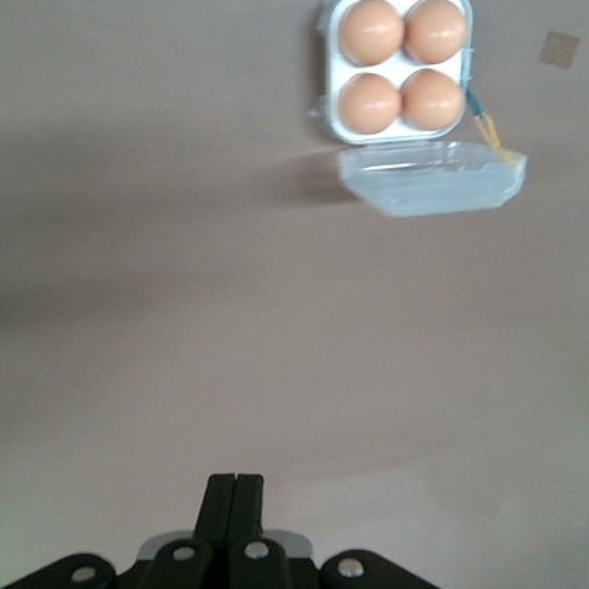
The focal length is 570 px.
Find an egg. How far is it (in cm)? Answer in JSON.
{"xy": [373, 24], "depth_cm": 36.4}
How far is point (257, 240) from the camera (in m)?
0.467
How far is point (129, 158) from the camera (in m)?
0.419
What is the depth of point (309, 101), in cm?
42.5
